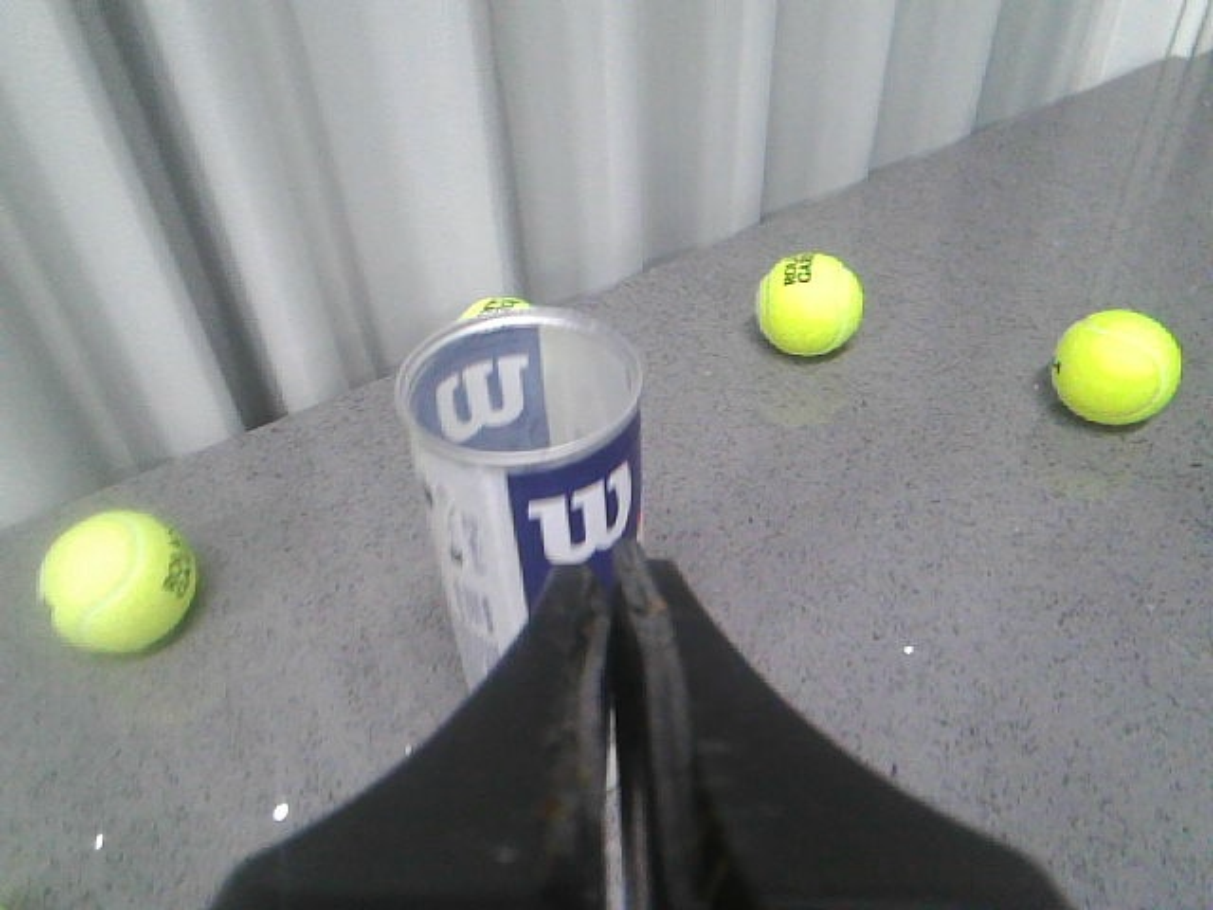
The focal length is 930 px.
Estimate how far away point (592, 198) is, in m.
0.637
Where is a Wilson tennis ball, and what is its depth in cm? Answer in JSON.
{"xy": [810, 298], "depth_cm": 58.4}
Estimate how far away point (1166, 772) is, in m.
0.391
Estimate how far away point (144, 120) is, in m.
0.480
